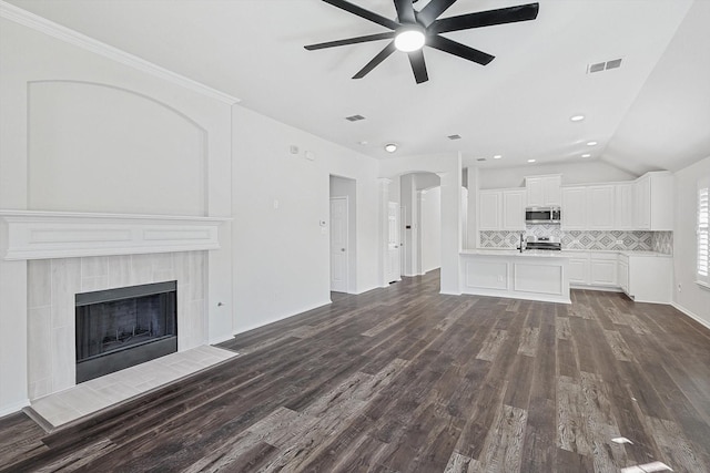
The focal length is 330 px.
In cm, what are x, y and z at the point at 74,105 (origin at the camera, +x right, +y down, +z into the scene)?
(-256, -120, 299)

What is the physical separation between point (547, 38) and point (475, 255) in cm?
455

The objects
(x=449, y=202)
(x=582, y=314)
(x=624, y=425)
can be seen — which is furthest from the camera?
(x=449, y=202)

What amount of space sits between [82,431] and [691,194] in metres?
8.20

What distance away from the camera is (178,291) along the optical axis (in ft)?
12.4

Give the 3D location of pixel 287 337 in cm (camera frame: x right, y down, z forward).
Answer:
(-88, 132, 427)

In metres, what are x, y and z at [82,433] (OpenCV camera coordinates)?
(-1.91, 1.39, 2.30)

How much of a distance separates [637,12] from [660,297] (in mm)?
5691

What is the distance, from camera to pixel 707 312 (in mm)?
4703

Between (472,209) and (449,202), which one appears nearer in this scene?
(449,202)

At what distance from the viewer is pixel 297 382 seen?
3047mm

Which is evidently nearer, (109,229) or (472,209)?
(109,229)

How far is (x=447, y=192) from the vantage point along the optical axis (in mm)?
6957

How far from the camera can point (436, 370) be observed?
10.8 ft

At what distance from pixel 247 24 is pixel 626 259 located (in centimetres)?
783

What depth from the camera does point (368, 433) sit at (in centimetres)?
229

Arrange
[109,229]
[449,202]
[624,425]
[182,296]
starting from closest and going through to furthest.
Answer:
[624,425], [109,229], [182,296], [449,202]

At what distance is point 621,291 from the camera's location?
23.7 ft

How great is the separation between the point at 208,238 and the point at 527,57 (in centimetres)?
405

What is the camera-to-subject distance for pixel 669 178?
605cm

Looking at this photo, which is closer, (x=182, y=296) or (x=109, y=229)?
(x=109, y=229)

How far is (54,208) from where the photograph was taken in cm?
288

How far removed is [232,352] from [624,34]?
16.6ft
